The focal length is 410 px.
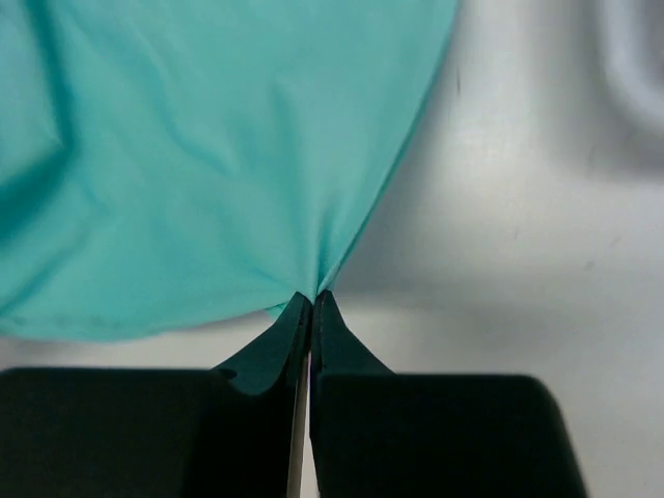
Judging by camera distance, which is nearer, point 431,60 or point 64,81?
point 431,60

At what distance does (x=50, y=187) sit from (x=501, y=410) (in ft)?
1.175

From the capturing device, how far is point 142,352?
14.64 inches

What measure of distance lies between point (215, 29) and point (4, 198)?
198 millimetres

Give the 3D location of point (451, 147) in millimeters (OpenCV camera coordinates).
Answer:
(82, -74, 280)

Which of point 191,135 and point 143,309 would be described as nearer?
point 191,135

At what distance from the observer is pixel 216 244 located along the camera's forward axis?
27.8cm

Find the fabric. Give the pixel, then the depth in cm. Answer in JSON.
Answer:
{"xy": [208, 166], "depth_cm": 27.8}

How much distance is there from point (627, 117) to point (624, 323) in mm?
132

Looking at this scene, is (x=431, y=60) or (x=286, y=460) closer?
(x=286, y=460)

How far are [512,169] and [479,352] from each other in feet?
0.428

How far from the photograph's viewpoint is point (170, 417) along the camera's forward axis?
1.23 inches

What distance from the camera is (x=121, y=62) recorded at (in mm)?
284

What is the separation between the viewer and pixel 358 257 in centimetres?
30.8

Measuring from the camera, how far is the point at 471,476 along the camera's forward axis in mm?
29

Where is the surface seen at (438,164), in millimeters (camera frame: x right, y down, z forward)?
(74, -63, 283)

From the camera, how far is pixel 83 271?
0.307 metres

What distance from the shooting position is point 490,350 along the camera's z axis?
0.292 m
